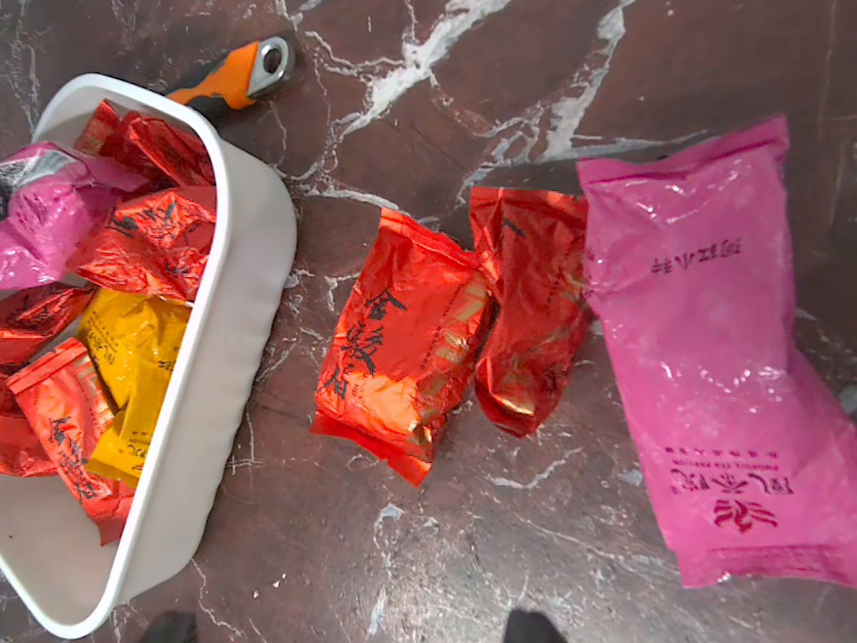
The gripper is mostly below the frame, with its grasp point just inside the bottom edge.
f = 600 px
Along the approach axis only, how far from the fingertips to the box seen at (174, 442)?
14.8 centimetres.
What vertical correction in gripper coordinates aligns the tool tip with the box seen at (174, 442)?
Down 8.3 centimetres.
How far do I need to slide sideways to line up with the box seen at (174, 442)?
Left 7.7 centimetres.
